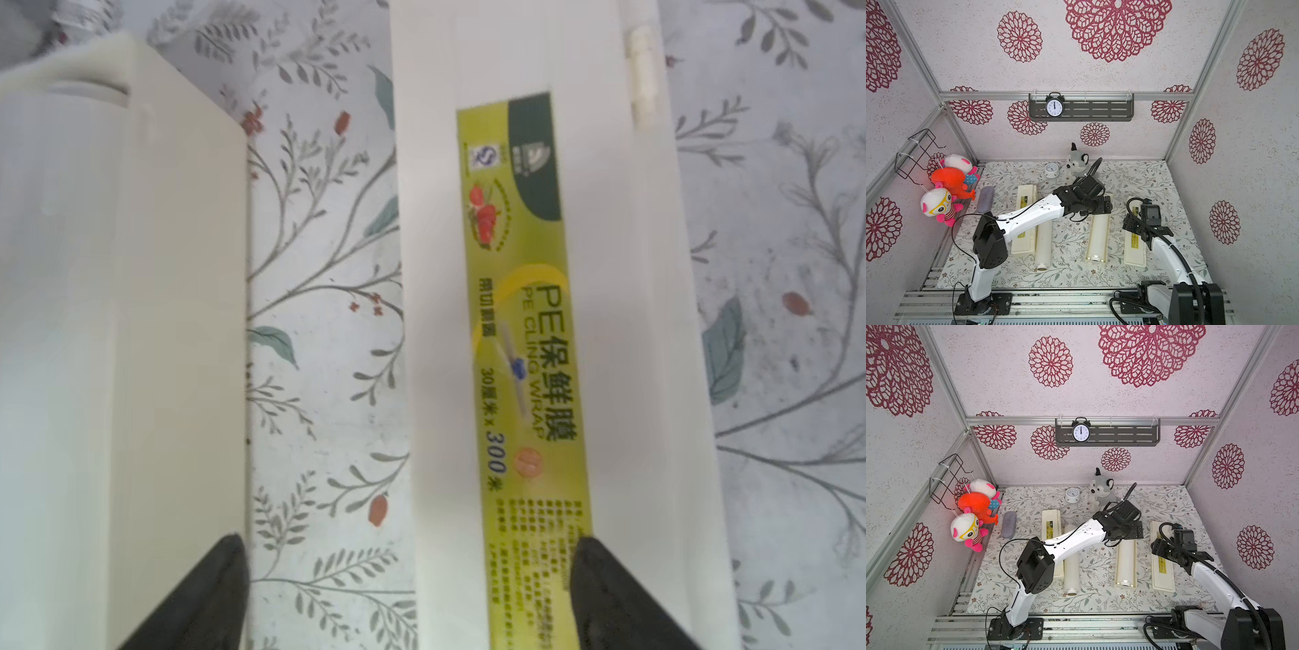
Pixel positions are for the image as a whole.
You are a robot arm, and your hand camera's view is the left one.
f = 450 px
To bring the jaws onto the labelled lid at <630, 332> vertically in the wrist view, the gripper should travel 2.5 centimeters up.
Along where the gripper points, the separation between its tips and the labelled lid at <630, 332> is 5.0 centimeters.
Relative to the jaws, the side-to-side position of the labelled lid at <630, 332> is 6.2 centimeters to the right.
